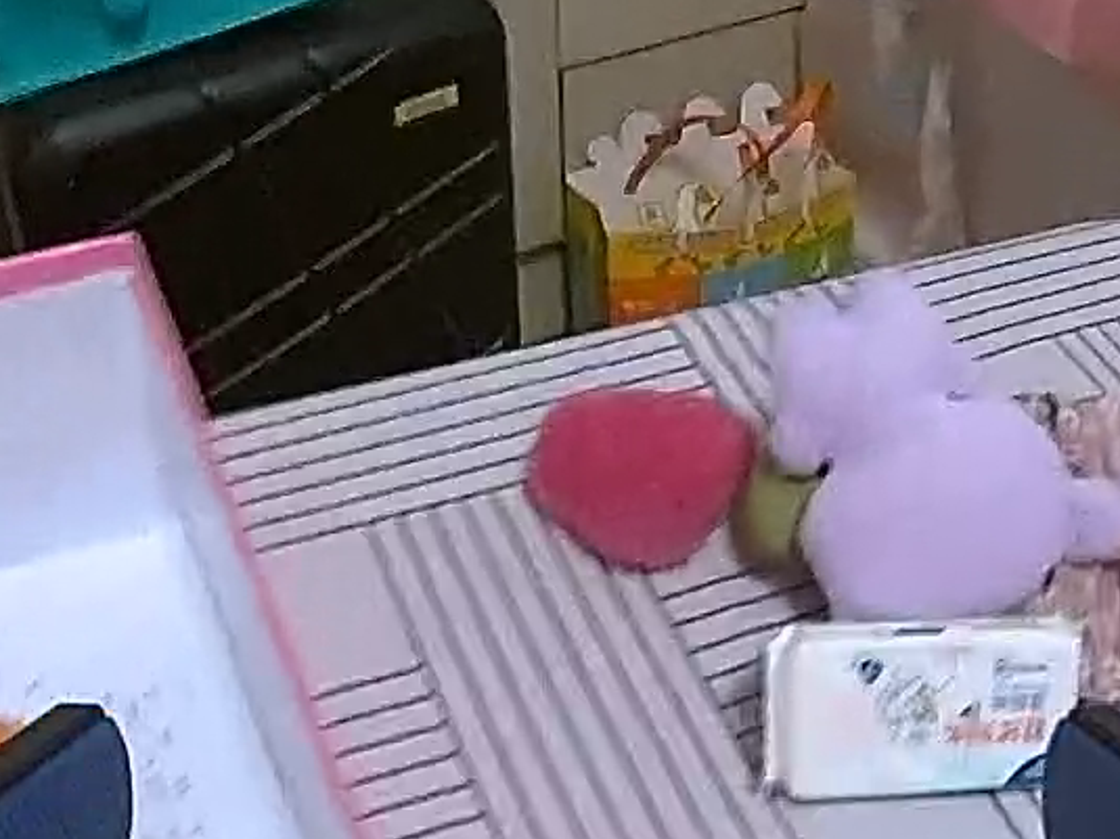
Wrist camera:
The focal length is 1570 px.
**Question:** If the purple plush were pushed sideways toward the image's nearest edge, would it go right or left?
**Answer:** right

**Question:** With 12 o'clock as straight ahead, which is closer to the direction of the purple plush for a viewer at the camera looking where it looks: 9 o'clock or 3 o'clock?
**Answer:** 3 o'clock

